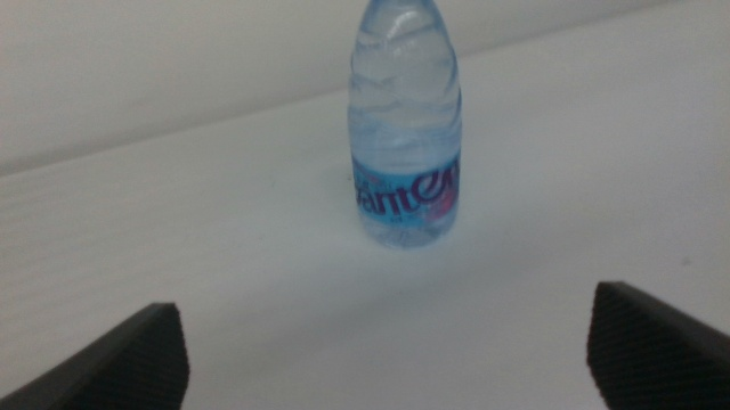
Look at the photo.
Q1. What's the as-the-crow-flies distance from the spot at pixel (19, 278) to the spot at pixel (216, 317) (metres)? Return JSON.
A1. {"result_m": 0.154}

Q2. Depth estimate for the spot at pixel (14, 359), please. (in metres) Return JSON.
A2. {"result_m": 0.300}

Q3. What's the 3D distance the spot at pixel (14, 359) to the spot at pixel (597, 30) (metres)? Return JSON.
A3. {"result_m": 0.584}

Q4. At what distance from the camera does the spot at pixel (452, 74) appear (metres)? Return JSON.
A4. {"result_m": 0.286}

Q5. Do you think the spot at pixel (541, 353) or the spot at pixel (597, 30) is closer to the camera? Return JSON.
A5. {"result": "spot at pixel (541, 353)"}

Q6. How far is the spot at pixel (412, 188) from me, looking through this camera (metres)? Return JSON.
A6. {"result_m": 0.291}

